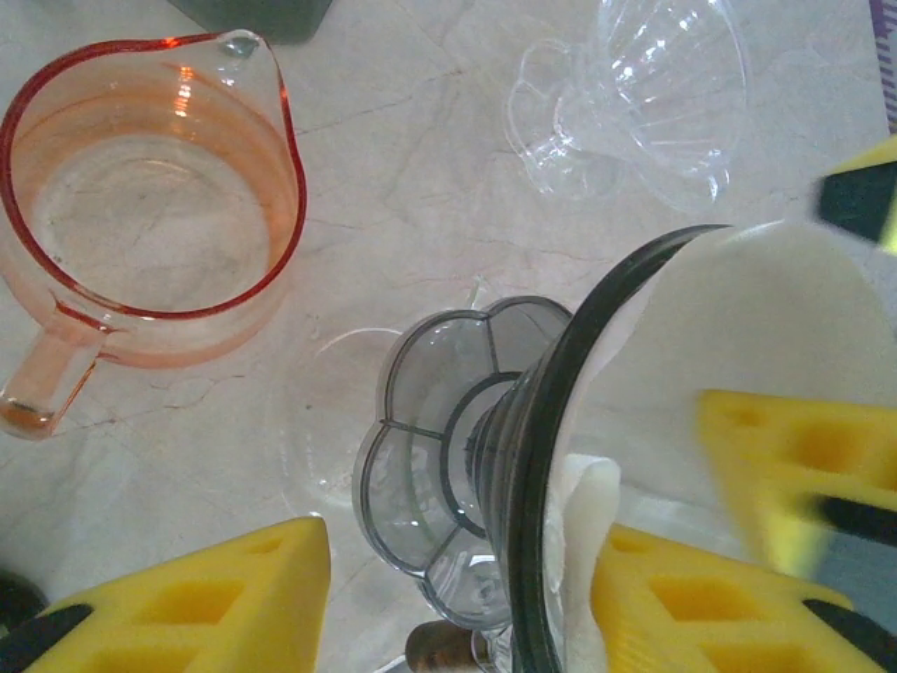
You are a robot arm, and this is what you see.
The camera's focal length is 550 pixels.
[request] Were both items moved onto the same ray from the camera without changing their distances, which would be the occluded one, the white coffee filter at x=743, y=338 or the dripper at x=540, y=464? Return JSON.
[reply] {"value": "the white coffee filter"}
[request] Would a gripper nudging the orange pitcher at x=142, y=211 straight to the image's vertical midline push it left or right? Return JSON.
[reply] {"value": "right"}
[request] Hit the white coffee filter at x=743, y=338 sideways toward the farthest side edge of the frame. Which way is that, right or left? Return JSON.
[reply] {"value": "left"}
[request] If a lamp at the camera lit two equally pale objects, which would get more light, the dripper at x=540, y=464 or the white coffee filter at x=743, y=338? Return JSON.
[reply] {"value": "the dripper"}
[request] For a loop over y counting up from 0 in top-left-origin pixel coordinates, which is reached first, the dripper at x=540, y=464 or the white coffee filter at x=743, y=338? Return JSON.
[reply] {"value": "the white coffee filter"}
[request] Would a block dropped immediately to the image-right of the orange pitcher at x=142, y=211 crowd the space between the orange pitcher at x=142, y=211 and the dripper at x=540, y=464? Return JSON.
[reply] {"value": "yes"}
